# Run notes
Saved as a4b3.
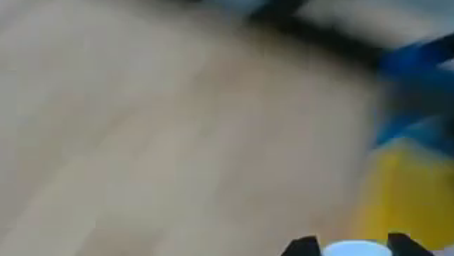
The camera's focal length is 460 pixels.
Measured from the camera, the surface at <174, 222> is 36 cm away.
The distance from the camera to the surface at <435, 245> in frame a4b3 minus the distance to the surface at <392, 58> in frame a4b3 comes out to -14 cm.
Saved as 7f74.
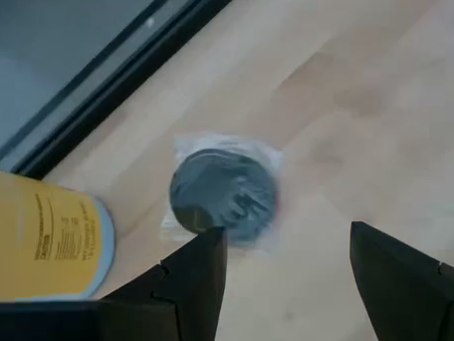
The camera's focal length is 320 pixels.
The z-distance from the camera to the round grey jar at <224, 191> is 27 cm.
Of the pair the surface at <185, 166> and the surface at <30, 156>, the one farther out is the surface at <30, 156>.
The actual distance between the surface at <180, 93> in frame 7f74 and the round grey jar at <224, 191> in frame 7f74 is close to 12 cm.
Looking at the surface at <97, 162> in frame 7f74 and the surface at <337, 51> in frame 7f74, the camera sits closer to the surface at <337, 51> in frame 7f74.
